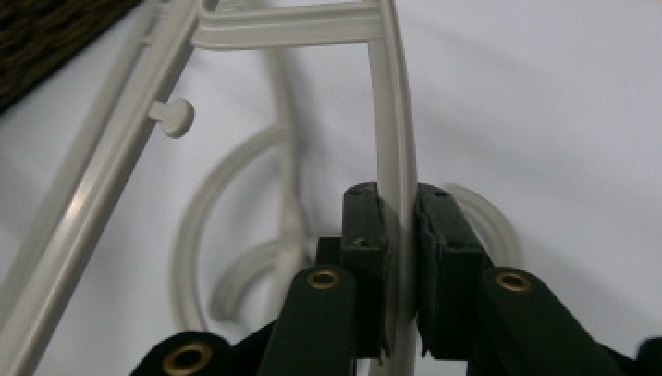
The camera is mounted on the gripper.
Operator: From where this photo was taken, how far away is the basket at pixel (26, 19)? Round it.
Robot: Roughly 0.23 meters.
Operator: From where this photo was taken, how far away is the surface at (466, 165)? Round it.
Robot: Roughly 0.18 meters.
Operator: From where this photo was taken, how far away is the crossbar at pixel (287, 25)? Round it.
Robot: Roughly 0.09 meters.
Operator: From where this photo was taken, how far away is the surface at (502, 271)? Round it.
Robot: Roughly 0.07 meters.
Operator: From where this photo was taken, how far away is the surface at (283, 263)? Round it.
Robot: Roughly 0.17 meters.
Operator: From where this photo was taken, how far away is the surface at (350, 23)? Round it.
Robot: Roughly 0.09 meters.
